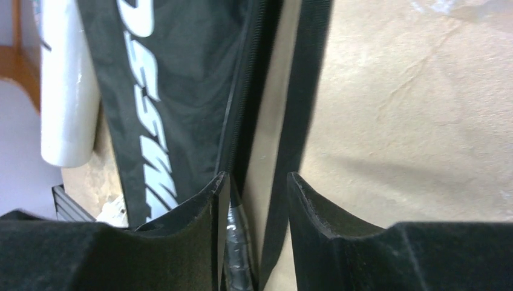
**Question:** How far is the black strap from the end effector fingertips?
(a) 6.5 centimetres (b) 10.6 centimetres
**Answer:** a

